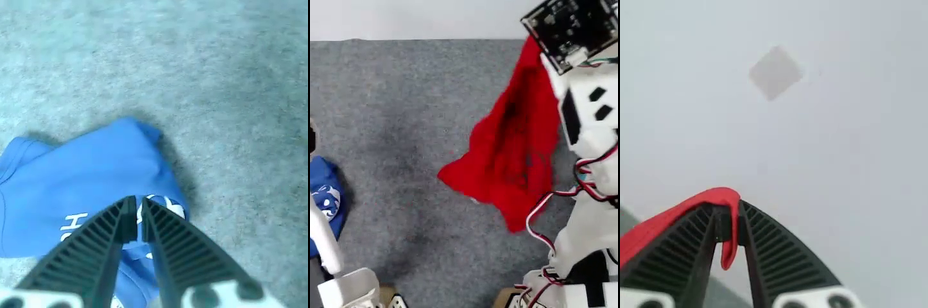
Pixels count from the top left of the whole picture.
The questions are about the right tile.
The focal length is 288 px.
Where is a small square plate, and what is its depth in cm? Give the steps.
Position in the image: (776, 72)
Endpoints: (758, 87), (791, 59)
Size in the image = √((791 - 758)² + (87 - 59)²) = 43 px
Physical size ≈ 6.3 cm
Depth = focal length · physical size / size in the image = 288 · 6.3 / 43 = 42.2 cm
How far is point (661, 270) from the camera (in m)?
0.086
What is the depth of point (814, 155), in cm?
47.0
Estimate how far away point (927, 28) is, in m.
0.392
